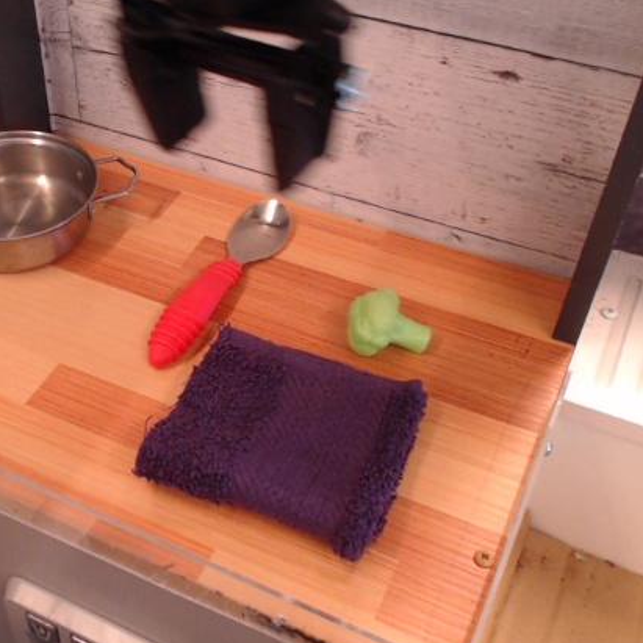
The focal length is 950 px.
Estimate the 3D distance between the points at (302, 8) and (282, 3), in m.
0.008
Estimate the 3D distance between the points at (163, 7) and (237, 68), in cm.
3.1
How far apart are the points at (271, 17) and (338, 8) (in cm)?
2.1
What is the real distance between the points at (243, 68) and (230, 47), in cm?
0.9
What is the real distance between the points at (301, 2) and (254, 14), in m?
0.015
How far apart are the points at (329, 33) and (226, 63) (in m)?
0.051
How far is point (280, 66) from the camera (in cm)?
30.8
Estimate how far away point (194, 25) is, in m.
0.305
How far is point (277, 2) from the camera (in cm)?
29.9
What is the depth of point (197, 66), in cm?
33.4
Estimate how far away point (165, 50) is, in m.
0.340
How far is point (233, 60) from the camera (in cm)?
31.9
